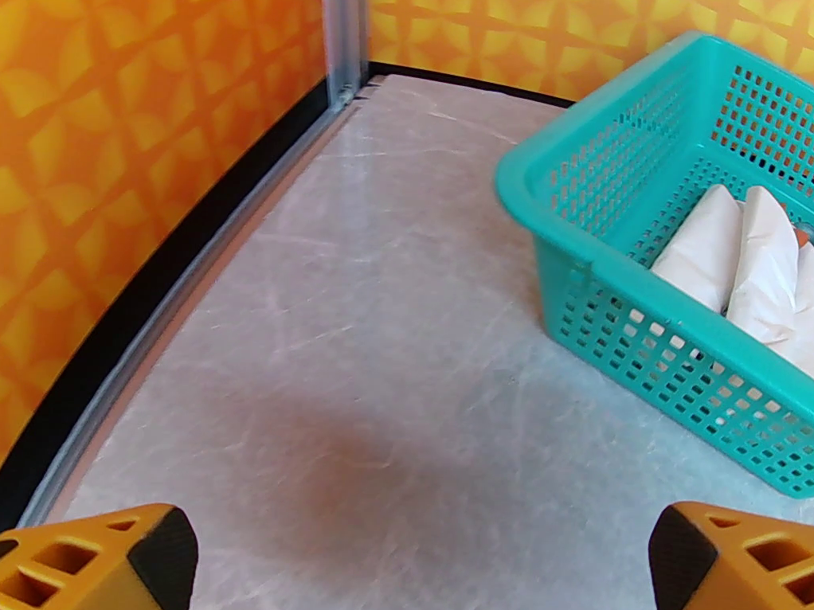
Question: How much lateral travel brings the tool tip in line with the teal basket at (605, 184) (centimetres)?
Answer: Probably 13cm right.

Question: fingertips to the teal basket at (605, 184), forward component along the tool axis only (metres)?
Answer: 0.23m or so.

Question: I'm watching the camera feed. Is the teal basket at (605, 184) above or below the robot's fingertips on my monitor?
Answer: The teal basket at (605, 184) appears above the robot's fingertips in the photo.

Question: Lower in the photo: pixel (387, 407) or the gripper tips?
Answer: In the photo, the gripper tips appear lower than pixel (387, 407).

